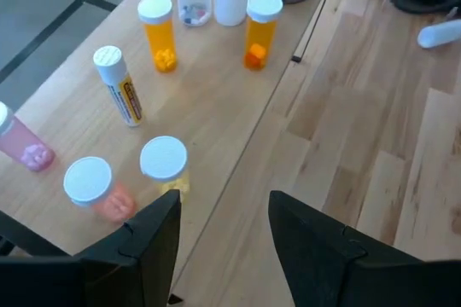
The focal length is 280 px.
required lateral move for the small orange bottle located at [263, 20]	right
the small orange bottle located at [263, 20] distance along gripper axis	134 mm
Image up/down needed from the gripper's centerline for the small orange bottle located at [263, 20]	up
